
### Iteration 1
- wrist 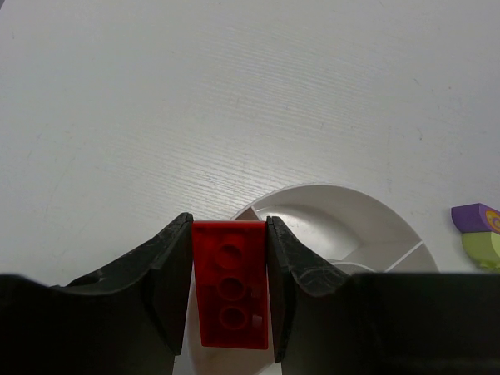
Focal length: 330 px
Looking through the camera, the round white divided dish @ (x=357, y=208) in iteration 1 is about 200 millimeters away.

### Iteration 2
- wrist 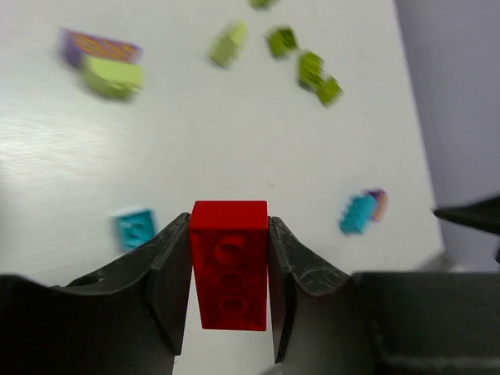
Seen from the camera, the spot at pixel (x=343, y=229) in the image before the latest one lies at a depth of 276 millimeters.

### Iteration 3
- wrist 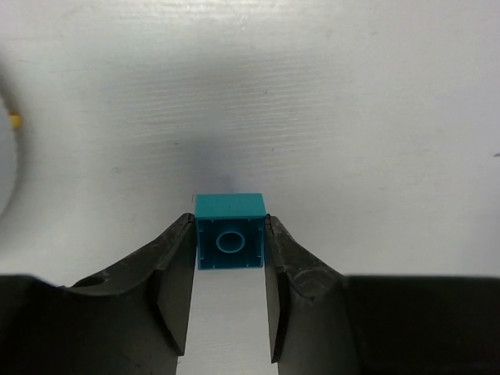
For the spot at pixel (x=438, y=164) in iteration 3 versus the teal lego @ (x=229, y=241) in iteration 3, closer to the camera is the teal lego @ (x=229, y=241) in iteration 3.

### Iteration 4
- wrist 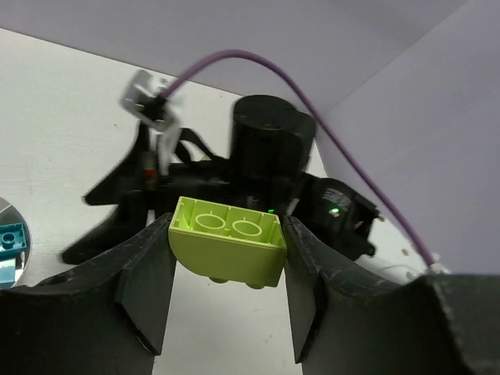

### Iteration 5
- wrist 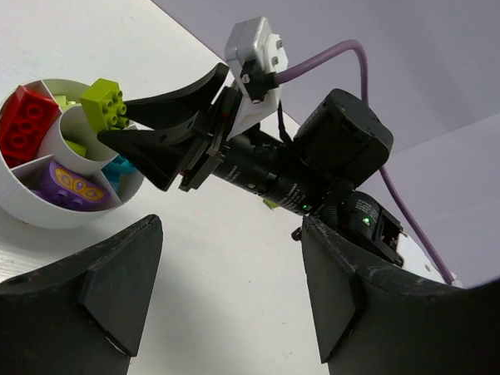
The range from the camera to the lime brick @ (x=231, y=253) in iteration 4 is 128 millimeters.
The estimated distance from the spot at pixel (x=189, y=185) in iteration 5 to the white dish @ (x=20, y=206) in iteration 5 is 162 millimeters.
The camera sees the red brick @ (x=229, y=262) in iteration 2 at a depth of 137 millimeters.
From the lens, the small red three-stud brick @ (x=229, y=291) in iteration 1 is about 138 millimeters away.
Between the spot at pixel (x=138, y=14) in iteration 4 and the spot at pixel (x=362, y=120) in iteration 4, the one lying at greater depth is the spot at pixel (x=362, y=120) in iteration 4.
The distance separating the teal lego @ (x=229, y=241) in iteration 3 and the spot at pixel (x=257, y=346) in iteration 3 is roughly 168 millimeters.
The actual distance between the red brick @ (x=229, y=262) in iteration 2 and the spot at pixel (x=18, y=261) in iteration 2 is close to 213 millimeters.
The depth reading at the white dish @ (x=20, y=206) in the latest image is 299 millimeters.
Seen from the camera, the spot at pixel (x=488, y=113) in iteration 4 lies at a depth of 705 millimeters.
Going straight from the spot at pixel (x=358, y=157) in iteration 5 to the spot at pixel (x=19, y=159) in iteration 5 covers 313 millimeters.
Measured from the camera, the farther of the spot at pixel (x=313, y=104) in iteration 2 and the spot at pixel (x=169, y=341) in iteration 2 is the spot at pixel (x=313, y=104) in iteration 2.
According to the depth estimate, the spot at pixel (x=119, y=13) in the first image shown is 293 millimeters from the camera.
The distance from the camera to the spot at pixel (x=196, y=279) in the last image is 494 millimeters.
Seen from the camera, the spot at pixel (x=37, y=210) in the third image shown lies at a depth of 201 millimeters.
